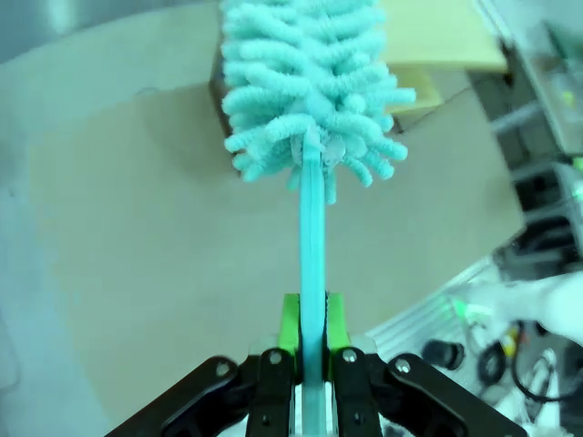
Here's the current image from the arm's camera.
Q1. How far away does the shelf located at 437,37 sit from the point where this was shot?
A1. 0.375 meters

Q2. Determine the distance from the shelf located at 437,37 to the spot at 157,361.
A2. 0.681 meters

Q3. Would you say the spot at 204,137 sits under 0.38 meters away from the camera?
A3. No

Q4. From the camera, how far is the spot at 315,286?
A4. 0.125 meters

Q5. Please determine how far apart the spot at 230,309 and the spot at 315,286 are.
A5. 0.480 meters

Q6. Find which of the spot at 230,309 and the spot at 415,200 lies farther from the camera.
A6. The spot at 415,200

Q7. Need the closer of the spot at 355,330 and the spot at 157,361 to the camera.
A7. The spot at 157,361

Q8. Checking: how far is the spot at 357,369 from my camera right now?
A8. 0.100 meters

